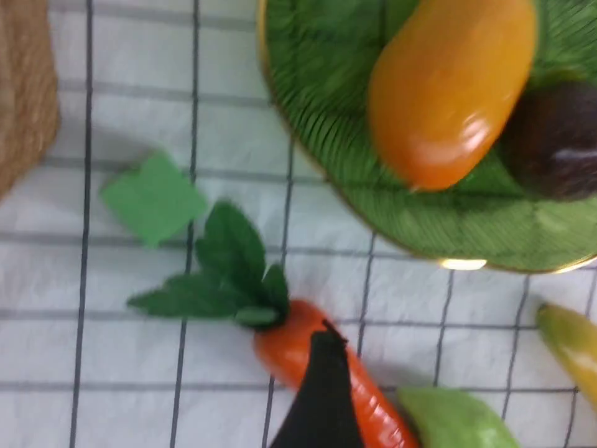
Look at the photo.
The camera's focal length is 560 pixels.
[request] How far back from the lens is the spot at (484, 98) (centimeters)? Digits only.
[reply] 23.2
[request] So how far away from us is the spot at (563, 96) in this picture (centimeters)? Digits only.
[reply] 25.0
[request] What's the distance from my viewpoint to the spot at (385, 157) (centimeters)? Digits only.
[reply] 23.8
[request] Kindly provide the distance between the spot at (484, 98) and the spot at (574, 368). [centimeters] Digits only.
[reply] 14.3
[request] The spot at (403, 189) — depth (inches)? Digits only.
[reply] 10.9
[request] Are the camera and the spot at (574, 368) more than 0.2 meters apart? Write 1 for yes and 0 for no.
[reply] 0
